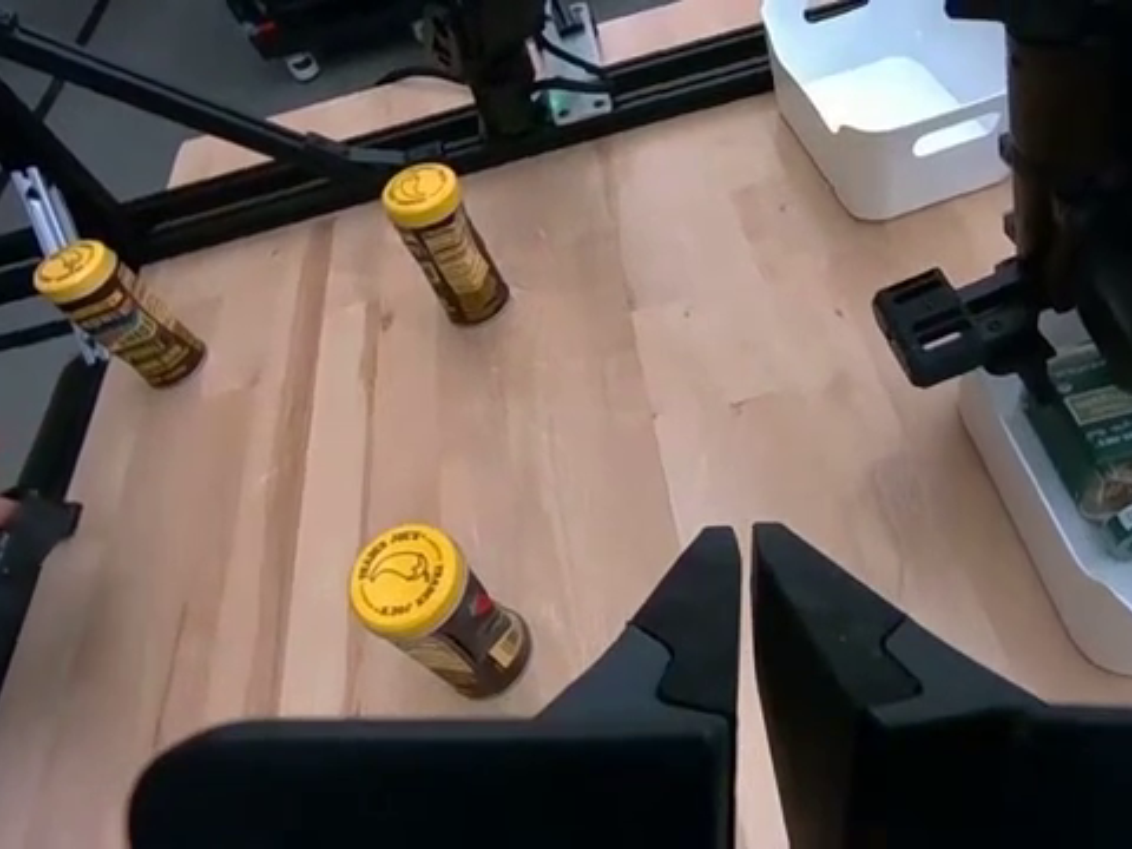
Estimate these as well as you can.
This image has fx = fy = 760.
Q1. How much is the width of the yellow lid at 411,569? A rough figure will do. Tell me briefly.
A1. A gripper closing on the yellow lid at 411,569 needs an opening of about 5 cm.

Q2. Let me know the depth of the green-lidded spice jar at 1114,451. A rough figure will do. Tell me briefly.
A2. From the lens, the green-lidded spice jar at 1114,451 is about 35 cm away.

